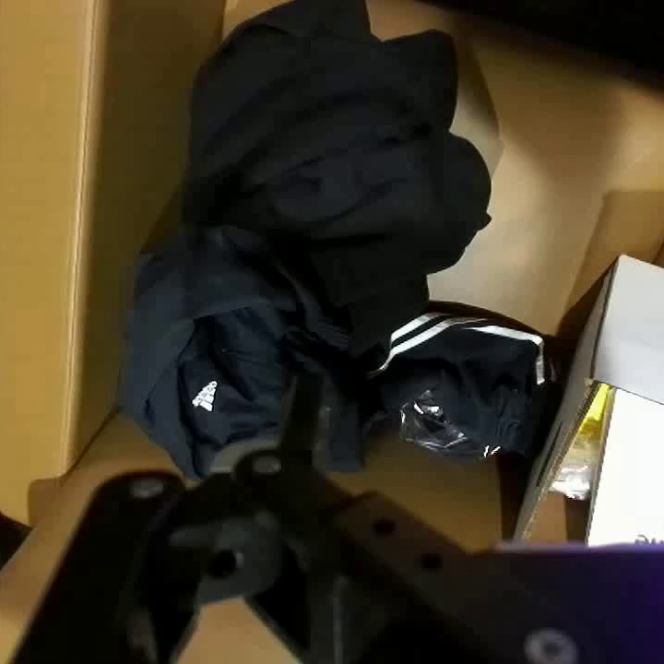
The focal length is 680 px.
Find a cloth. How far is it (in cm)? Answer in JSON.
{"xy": [333, 164], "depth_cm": 68.4}
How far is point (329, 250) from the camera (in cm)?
70.7
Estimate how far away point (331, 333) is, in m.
0.707
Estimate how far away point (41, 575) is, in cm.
75.4
